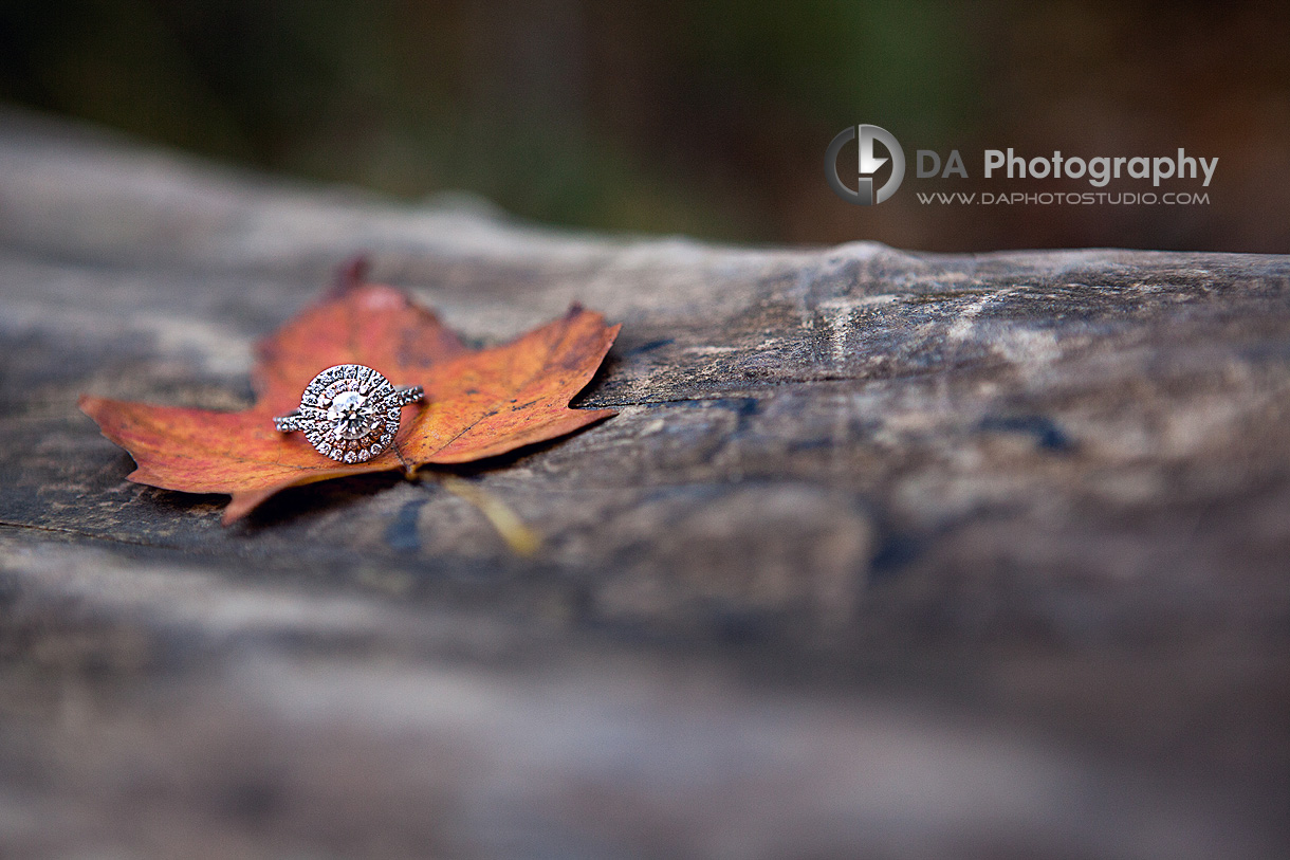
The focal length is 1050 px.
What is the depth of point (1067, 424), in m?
0.108
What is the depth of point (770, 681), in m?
0.093
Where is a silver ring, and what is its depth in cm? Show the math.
Location: (350, 413)
Endpoints: (275, 427), (423, 397)
Span in the image = sqrt((423 - 275)**2 + (427 - 397)**2) = 151 px
True span ~ 1.9 cm
Depth = focal length * true span / span in the image = 1050 * 1.9 / 151 = 13.2 cm
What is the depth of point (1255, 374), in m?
0.106
